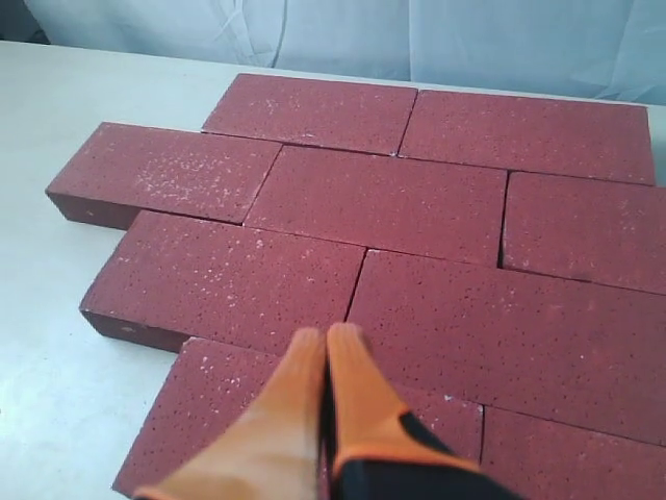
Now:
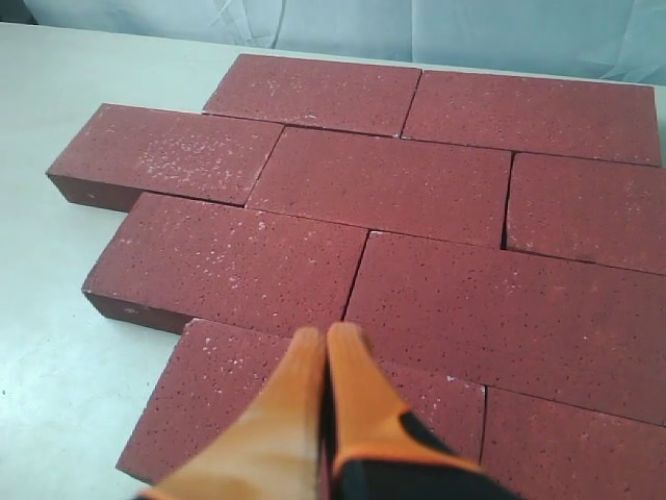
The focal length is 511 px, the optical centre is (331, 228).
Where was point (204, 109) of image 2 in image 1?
[203, 128]
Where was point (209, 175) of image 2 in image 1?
[208, 193]
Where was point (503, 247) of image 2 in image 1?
[499, 265]
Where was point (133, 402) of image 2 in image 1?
[130, 422]
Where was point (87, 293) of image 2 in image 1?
[85, 311]
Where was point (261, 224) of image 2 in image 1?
[259, 242]
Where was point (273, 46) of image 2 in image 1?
[273, 63]
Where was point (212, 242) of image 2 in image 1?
[210, 260]
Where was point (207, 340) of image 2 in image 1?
[204, 358]
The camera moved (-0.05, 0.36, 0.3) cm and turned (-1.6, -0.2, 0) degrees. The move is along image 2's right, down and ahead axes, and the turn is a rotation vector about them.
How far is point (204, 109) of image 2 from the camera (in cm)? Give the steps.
Match in image 1: (203, 128)
Lens distortion: small
Without the rotation = (203, 128) rotated by (1.6, 0.2, 0) degrees = (204, 113)
Disparity in y = 113 - 109 = 4 px, too small to triangulate
Estimated depth ≈ 59.4 cm
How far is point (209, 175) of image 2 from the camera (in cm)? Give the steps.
Match in image 1: (208, 193)
Lens distortion: small
Without the rotation = (208, 193) rotated by (1.6, 0.2, 0) degrees = (210, 179)
Disparity in y = 179 - 175 = 4 px, too small to triangulate
Estimated depth ≈ 52.6 cm
